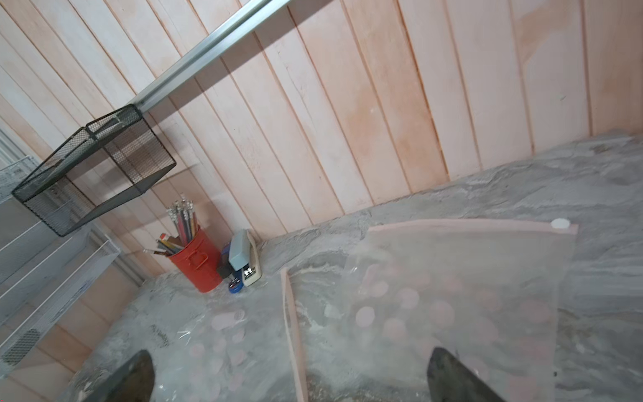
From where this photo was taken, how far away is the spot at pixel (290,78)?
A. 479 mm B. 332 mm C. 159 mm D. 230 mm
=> A.
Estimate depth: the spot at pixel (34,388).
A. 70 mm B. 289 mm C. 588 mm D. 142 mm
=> C.
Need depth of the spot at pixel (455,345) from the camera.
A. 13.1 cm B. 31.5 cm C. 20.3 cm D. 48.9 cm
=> B.
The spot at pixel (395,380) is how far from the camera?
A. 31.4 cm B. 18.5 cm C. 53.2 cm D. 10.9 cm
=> A.
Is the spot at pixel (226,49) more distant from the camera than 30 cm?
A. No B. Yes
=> B.
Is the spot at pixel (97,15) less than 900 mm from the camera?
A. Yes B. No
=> A.
